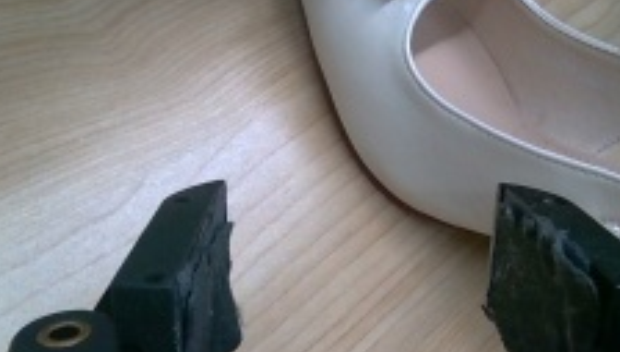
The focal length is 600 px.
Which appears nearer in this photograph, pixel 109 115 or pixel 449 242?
pixel 109 115

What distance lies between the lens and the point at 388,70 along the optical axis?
18.2cm

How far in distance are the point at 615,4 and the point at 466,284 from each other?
0.626 feet

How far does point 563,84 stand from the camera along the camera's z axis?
208 millimetres

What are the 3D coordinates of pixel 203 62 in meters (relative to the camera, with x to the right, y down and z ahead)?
(-0.034, -0.036, 0.197)

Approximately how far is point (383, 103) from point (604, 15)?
7.00 inches

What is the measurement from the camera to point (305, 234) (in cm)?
18.6

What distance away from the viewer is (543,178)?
0.160m

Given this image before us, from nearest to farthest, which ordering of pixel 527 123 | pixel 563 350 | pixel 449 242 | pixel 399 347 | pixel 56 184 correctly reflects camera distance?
pixel 563 350, pixel 56 184, pixel 399 347, pixel 449 242, pixel 527 123

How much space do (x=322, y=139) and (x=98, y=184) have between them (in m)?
0.074

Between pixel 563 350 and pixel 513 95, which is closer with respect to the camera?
pixel 563 350

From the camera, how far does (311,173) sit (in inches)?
7.72

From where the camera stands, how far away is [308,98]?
8.19 inches

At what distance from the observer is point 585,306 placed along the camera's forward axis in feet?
0.257

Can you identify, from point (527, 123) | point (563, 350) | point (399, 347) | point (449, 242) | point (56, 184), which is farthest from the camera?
point (527, 123)

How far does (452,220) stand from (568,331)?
0.108m

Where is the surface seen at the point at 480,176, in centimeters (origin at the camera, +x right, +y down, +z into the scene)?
(4.8, 0.0, 17.2)

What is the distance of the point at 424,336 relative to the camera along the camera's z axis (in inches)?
7.39

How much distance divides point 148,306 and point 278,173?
120 millimetres

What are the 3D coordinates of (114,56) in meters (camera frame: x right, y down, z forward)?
(-0.059, -0.036, 0.185)

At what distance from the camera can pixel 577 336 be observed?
7.9cm

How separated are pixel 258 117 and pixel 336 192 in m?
0.035

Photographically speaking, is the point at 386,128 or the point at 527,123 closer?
the point at 386,128
